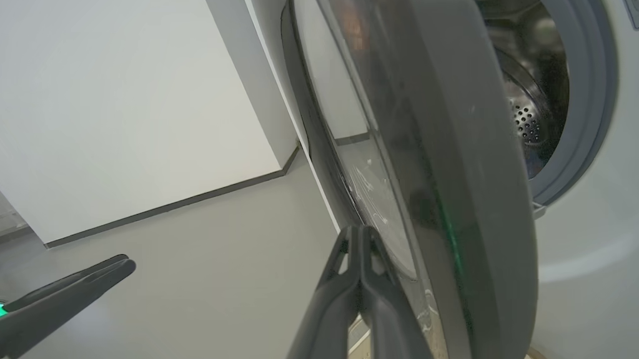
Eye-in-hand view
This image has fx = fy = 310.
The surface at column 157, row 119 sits 157 cm from the camera.
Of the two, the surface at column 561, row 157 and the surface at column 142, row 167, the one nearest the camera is the surface at column 561, row 157.
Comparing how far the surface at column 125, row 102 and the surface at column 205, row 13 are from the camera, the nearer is the surface at column 205, row 13.
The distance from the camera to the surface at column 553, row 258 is 29 cm.
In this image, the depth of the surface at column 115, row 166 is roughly 171 cm.
